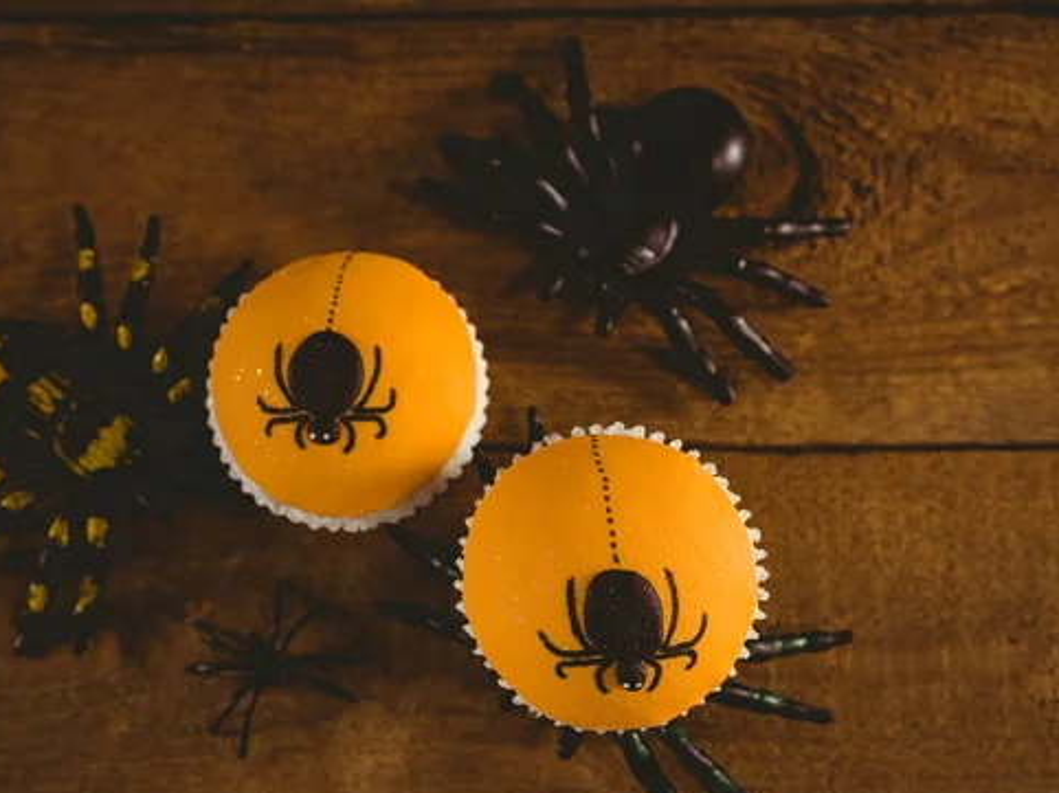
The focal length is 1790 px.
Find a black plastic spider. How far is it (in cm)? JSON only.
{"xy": [638, 739], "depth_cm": 44.4}
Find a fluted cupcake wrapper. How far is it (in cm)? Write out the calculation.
Pixel: (640, 436)
Endpoints: (464, 627), (737, 495)
Size in pixels = √((737 − 464)² + (627 − 495)²) = 303 px
Physical size ≈ 7.2 cm
Depth = focal length × physical size / size in pixels = 1790 × 7.2 / 303 = 42.5 cm
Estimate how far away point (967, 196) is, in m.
0.480
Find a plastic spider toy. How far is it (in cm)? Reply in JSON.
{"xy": [618, 600], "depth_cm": 37.6}
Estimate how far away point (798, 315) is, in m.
0.477
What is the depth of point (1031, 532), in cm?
46.9
